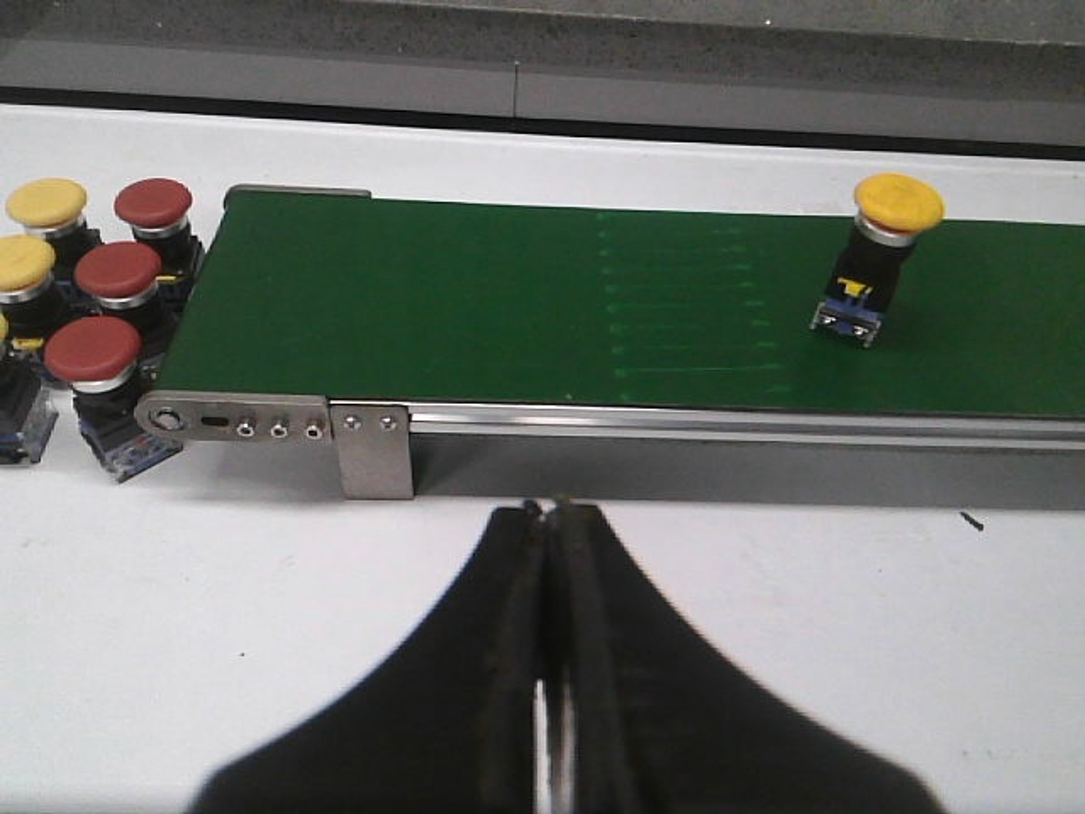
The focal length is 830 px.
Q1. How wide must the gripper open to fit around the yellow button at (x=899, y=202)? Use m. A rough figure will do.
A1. 0.04 metres

